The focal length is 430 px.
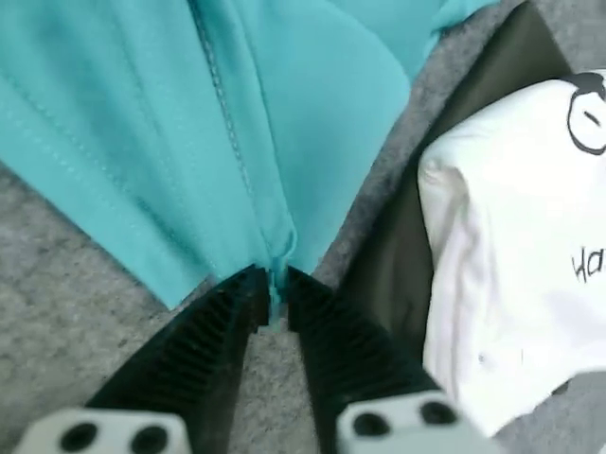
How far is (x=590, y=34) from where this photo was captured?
21.2cm

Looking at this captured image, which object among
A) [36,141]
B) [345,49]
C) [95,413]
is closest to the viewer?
[95,413]

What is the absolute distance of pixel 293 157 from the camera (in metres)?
0.139

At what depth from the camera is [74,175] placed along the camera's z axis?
11.7cm

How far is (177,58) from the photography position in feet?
0.392

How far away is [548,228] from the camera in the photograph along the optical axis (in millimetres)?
166

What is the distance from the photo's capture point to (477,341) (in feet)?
0.539

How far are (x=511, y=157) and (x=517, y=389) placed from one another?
0.345 ft

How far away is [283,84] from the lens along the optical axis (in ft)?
0.438

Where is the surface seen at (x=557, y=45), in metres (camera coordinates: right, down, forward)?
(0.111, -0.075, 0.184)

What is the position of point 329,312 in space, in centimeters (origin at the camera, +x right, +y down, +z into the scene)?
(0.8, 2.3, 11.0)

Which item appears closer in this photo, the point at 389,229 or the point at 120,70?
the point at 120,70

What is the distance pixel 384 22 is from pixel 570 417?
1.096 ft

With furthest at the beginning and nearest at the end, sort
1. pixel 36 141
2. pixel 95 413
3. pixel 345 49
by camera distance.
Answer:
pixel 345 49
pixel 36 141
pixel 95 413

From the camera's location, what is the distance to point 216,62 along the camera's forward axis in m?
0.127

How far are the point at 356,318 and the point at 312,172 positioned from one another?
5.3 centimetres

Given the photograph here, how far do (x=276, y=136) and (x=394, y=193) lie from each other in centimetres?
6.1

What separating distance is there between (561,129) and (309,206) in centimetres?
10.4

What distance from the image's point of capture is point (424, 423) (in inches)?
2.95

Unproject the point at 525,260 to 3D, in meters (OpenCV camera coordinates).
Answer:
(0.085, 0.015, 0.161)

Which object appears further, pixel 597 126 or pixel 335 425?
pixel 597 126

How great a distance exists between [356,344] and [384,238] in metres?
0.074

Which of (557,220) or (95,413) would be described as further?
(557,220)
